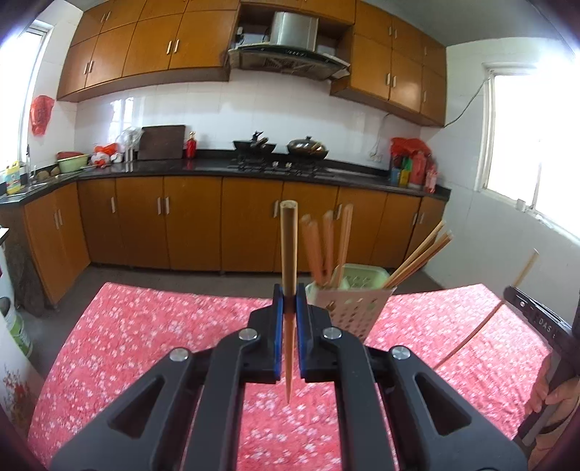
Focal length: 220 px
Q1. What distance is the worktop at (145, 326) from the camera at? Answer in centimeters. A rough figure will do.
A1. 33 cm

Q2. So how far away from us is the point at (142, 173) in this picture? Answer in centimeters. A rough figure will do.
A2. 115 cm

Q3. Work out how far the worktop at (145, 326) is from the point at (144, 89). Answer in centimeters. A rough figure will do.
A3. 205 cm

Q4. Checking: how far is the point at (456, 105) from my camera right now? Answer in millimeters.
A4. 1407 mm

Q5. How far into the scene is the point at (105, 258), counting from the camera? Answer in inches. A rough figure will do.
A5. 51 in

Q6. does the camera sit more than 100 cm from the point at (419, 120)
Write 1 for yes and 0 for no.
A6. 1

